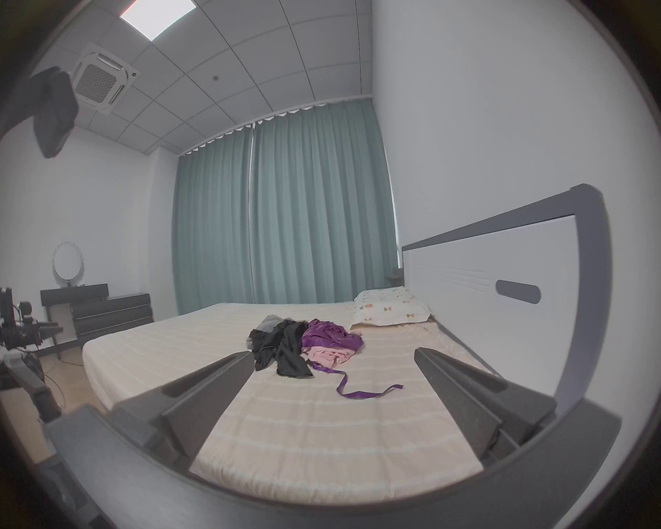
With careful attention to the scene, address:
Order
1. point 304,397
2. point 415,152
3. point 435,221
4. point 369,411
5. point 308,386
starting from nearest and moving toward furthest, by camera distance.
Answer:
point 369,411 < point 304,397 < point 308,386 < point 435,221 < point 415,152

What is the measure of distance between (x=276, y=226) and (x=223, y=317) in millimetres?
1157

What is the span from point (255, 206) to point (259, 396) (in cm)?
207.5

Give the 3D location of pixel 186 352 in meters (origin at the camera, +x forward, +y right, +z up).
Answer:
(0.643, -0.673, -0.414)

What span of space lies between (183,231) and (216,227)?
74.6 cm

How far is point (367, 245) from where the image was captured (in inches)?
73.04

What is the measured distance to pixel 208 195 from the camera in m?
2.163

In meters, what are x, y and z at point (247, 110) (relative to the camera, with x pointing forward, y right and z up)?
(1.795, -1.114, 2.082)

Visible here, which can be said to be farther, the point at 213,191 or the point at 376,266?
the point at 213,191

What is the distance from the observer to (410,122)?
0.858 metres

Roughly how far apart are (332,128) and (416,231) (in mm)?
1715

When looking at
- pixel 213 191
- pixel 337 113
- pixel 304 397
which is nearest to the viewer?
pixel 304 397

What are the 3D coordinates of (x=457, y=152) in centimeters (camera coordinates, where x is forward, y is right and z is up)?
(49.3, 46.3, 40.6)

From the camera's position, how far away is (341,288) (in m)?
1.897

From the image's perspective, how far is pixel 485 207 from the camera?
411mm

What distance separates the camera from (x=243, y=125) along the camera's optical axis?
6.734ft

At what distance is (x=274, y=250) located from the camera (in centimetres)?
200.1

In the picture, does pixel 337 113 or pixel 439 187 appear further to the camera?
pixel 337 113

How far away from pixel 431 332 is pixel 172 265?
3434 millimetres

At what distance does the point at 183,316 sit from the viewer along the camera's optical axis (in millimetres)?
1243

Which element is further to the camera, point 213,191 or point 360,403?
point 213,191

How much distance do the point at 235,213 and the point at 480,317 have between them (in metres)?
2.483

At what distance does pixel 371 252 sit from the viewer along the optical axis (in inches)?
72.91
